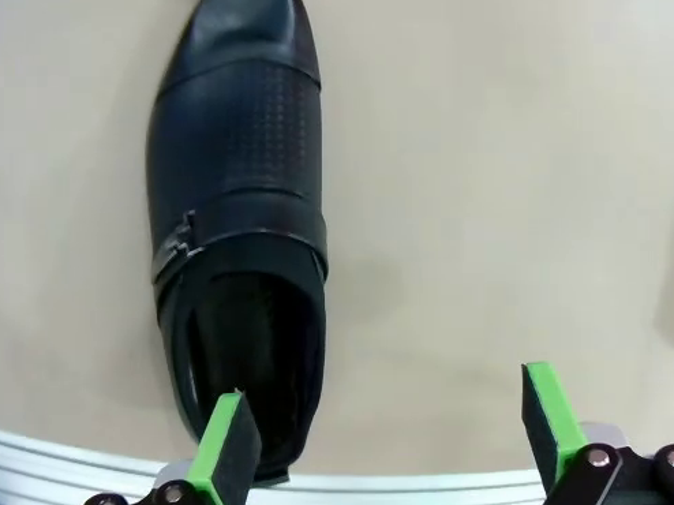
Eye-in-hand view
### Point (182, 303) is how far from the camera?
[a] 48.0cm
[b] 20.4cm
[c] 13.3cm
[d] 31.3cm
b

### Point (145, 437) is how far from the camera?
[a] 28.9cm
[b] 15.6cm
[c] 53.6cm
a

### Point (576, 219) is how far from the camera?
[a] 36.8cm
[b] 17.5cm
a

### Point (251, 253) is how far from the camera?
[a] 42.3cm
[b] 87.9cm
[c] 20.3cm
c

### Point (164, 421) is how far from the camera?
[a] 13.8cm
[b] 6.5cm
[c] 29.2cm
c

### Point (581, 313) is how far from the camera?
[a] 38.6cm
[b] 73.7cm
a

